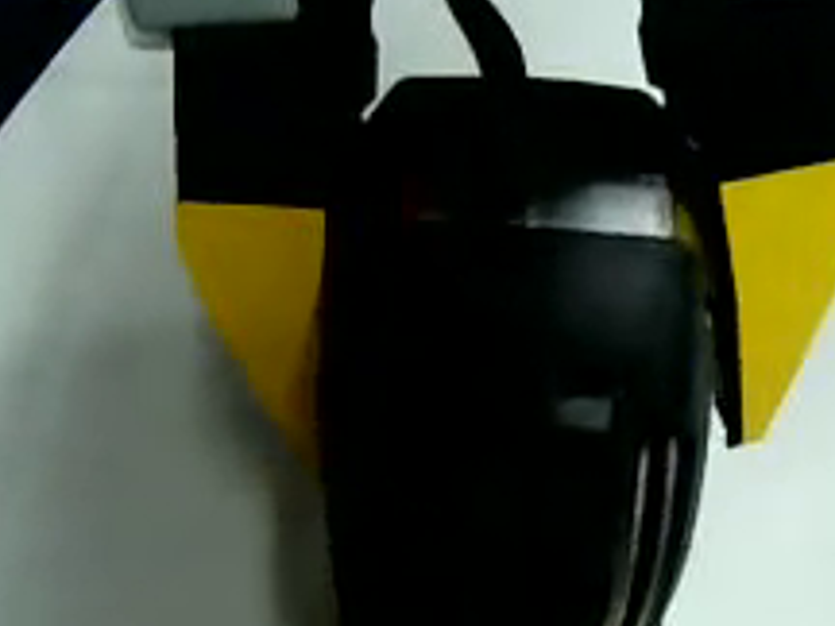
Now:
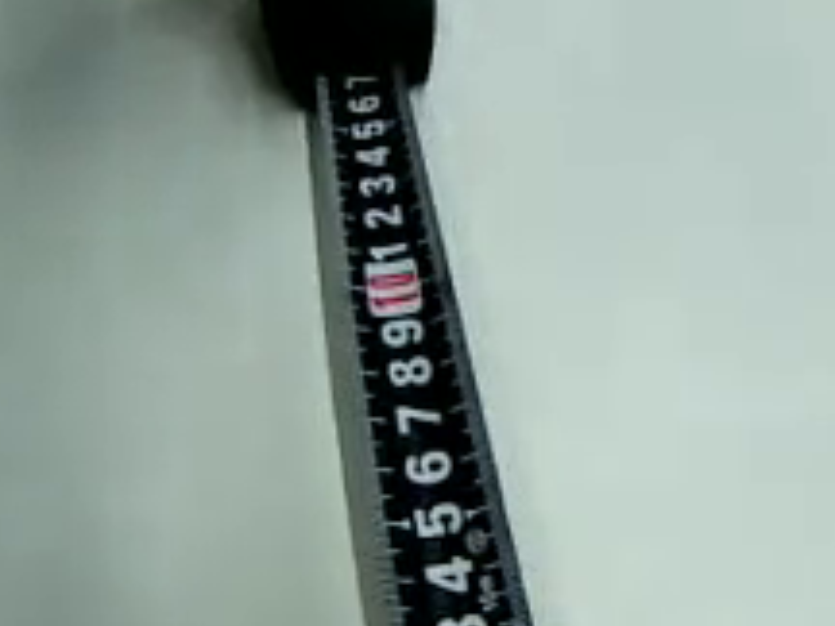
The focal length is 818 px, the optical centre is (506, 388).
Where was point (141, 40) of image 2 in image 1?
[179, 462]
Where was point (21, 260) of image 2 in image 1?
out of view
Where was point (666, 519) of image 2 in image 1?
out of view
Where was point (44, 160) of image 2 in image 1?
out of view
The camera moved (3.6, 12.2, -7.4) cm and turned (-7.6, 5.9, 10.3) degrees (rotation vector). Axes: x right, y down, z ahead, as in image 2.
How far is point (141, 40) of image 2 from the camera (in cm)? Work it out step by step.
Same point in image 1: (179, 462)
Lens distortion: too large to triangulate
Depth ≈ 23.1 cm
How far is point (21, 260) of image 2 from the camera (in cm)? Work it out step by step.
Same point in image 1: out of view, so can't triangulate
Depth ≈ 18.5 cm
